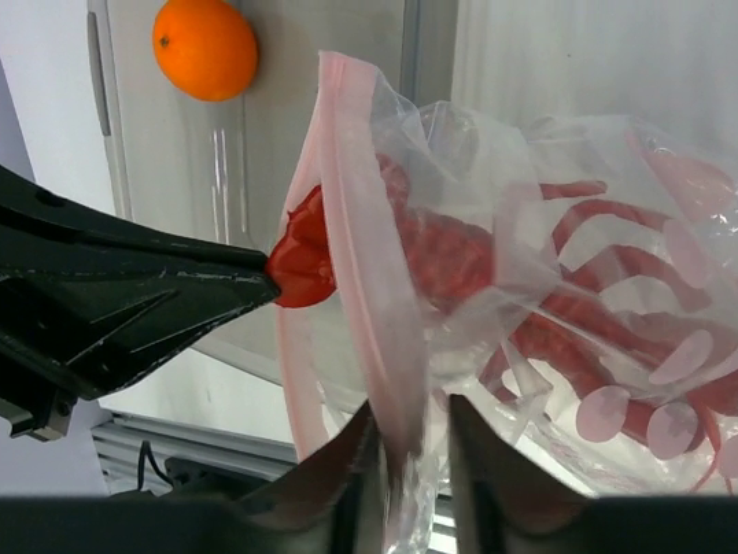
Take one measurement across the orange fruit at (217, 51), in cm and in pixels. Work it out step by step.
Actual size ≈ 7.8 cm
Edge pixels: (154, 51), (259, 51)
Apparent size = 259 - 154 = 105 px
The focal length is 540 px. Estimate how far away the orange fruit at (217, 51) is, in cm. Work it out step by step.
Distance = focal length · actual size / apparent size = 540 · 7.8 / 105 = 40.1 cm
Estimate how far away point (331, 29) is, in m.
0.404
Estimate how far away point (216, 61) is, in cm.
40.5
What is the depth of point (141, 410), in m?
0.722
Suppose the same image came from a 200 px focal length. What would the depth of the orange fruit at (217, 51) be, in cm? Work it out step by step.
Distance = focal length · actual size / apparent size = 200 · 7.8 / 105 = 14.9 cm
